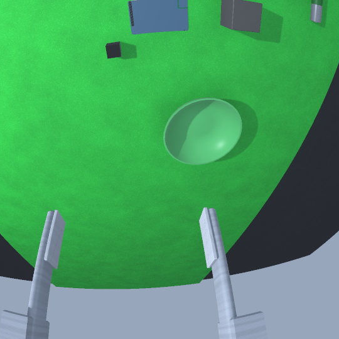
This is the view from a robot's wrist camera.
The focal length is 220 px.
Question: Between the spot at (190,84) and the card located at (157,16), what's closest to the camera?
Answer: The card located at (157,16).

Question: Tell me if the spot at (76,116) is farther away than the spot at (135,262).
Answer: No.

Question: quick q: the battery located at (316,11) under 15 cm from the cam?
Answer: No.

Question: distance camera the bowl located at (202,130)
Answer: 42.5 cm.

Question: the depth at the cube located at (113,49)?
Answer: 27.4 cm.

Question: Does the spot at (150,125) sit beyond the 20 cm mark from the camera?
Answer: Yes.

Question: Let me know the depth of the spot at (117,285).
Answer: 114.9 cm.

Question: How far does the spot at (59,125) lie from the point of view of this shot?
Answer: 36.7 cm.

